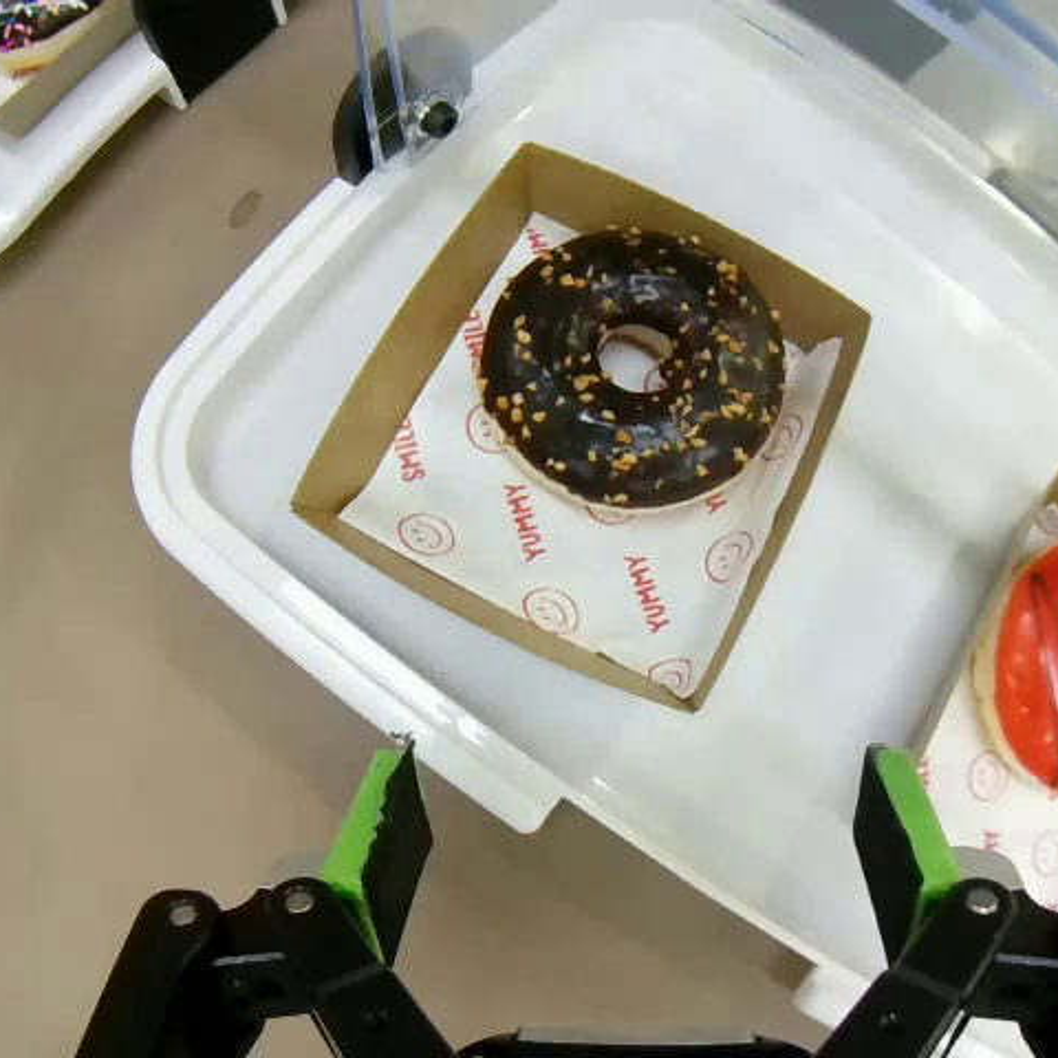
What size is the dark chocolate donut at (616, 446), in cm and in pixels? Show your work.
True size ≈ 8.8 cm
Edges: (532, 264), (737, 470)
Size in the image = √((737 - 532)² + (470 - 264)²) = 291 px
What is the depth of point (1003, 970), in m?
0.084
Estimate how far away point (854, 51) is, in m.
0.279
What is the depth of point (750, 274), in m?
0.251
